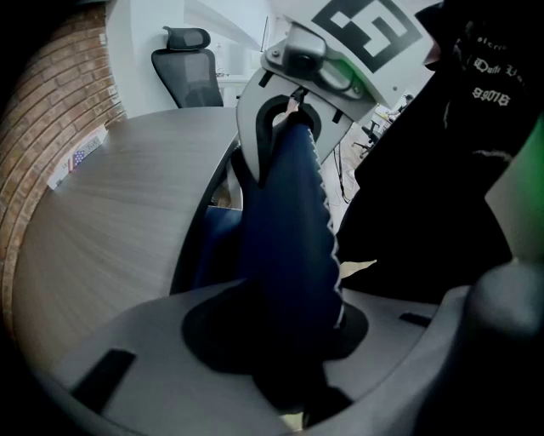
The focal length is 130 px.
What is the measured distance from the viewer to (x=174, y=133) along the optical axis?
19.4cm

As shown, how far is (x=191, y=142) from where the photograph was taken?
0.597 feet

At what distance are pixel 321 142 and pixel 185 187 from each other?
0.158m

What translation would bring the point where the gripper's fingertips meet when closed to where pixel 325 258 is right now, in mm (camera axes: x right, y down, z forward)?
(23, -30, -42)

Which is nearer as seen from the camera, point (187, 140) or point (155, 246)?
point (155, 246)

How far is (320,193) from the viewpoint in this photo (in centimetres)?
8.6

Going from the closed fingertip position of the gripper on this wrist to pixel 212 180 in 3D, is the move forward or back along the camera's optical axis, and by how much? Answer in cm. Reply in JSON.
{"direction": "forward", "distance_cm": 3.9}

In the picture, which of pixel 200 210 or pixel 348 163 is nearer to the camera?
pixel 200 210

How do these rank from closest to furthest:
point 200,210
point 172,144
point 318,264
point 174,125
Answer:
point 318,264
point 200,210
point 172,144
point 174,125

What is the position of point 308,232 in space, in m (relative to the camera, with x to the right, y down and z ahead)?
(0.023, 0.010, 0.080)

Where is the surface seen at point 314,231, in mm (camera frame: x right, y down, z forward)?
(27, 8, 78)

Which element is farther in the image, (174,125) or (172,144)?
(174,125)

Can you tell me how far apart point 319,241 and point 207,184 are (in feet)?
0.449

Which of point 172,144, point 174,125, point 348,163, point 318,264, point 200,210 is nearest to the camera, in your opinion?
point 318,264

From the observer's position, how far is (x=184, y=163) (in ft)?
0.507

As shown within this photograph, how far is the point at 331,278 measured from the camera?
6.2cm

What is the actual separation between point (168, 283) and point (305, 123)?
19.1cm

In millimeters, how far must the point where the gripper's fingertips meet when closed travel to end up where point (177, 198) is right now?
139

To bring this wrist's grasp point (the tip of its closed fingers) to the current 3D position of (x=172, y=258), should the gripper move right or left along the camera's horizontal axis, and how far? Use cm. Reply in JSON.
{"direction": "left", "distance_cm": 9.6}

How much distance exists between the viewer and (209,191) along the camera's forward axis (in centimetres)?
14.7

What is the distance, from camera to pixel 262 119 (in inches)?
3.82

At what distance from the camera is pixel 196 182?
0.461 feet

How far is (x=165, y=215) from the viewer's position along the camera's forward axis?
113mm

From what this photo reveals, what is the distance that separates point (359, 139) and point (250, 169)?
10.572ft

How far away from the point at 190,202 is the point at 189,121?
0.834ft

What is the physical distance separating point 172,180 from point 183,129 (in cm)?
16.1

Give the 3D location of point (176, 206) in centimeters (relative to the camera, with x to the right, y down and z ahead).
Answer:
(-10.4, -1.3, 12.1)
